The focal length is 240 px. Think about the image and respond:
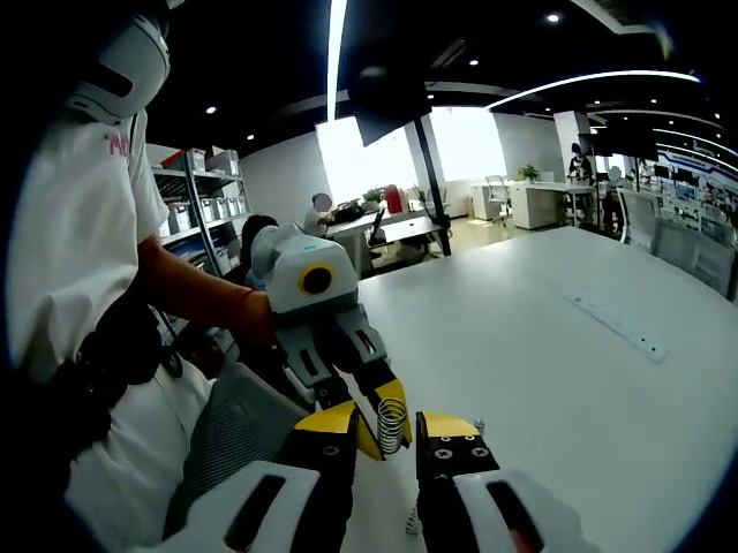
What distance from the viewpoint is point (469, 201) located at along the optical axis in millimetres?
4473

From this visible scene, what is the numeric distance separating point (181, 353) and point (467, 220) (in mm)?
4994

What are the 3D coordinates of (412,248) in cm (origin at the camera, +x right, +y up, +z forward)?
(38.0, 53.4, 279.9)

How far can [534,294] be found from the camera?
19.80 inches

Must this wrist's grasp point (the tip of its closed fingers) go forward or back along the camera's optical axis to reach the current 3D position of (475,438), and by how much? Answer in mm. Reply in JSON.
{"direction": "back", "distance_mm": 46}

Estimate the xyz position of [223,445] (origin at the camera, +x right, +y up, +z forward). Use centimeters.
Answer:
(-18.2, -17.6, 20.1)

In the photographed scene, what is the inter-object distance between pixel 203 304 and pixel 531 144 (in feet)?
19.999

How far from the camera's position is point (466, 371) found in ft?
1.200

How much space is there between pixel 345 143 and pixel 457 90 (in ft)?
8.145

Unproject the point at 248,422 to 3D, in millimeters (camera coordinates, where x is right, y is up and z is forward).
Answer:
(-170, -167, 253)

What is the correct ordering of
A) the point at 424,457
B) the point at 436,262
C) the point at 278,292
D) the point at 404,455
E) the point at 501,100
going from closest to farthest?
the point at 424,457, the point at 278,292, the point at 404,455, the point at 436,262, the point at 501,100

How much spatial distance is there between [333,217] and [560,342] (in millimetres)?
2686

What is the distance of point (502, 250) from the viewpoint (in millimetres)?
792

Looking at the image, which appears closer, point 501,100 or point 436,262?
point 436,262

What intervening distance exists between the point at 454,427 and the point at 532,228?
4.252m

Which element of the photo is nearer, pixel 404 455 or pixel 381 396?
pixel 381 396

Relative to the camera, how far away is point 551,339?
0.363 m

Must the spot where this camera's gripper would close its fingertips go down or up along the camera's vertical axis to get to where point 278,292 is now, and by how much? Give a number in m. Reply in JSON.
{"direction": "up", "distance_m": 0.063}

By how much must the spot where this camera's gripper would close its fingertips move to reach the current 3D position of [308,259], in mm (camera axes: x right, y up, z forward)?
(-54, 86, 42)

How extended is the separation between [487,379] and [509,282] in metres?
0.345

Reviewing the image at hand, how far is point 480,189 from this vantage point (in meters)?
4.050

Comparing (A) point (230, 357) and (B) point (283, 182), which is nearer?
(A) point (230, 357)

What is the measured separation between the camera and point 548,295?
483mm

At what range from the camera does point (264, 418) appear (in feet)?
0.910

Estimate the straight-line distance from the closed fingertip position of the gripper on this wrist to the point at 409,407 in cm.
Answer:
23.4

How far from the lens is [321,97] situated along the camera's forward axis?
282.6 centimetres

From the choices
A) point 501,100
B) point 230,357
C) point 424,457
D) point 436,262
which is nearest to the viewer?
point 424,457
